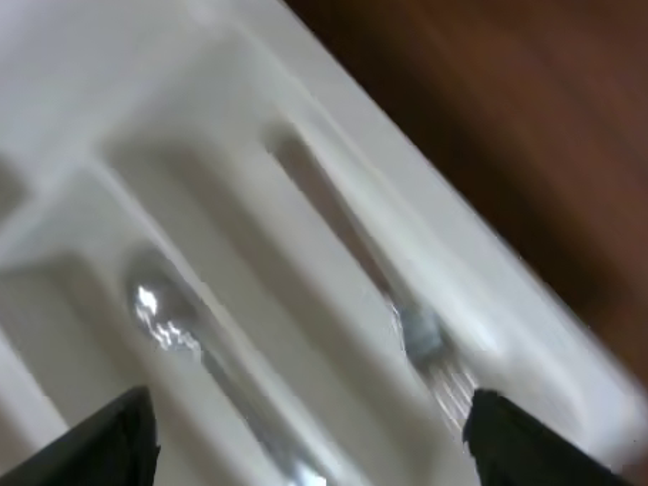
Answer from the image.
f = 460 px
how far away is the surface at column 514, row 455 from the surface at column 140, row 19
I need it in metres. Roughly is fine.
0.30 m
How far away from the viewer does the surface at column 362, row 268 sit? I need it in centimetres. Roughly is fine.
26 cm
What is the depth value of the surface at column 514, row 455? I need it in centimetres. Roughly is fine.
7 cm
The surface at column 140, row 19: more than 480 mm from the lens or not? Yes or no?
no
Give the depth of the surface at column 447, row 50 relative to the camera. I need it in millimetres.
254 mm
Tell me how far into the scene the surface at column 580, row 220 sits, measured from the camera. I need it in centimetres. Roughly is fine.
24 cm
